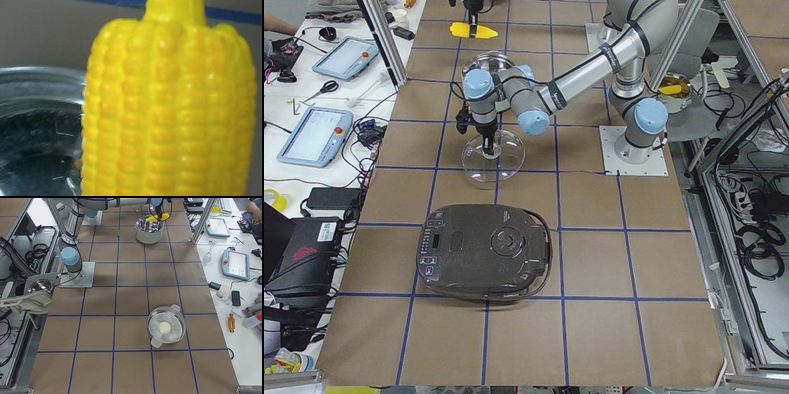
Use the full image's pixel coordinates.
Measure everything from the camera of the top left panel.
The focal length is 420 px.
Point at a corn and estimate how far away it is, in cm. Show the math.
Position in the image: (170, 162)
Edge pixels: (83, 147), (251, 151)
Size in pixels = sqrt((251 - 83)^2 + (151 - 147)^2) = 168 px
Real size: about 5.1 cm
Distance = focal length * real size / size in pixels = 420 * 5.1 / 168 = 12.8 cm
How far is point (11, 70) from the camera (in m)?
0.230
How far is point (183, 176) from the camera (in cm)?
11.7
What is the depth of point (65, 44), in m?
0.358
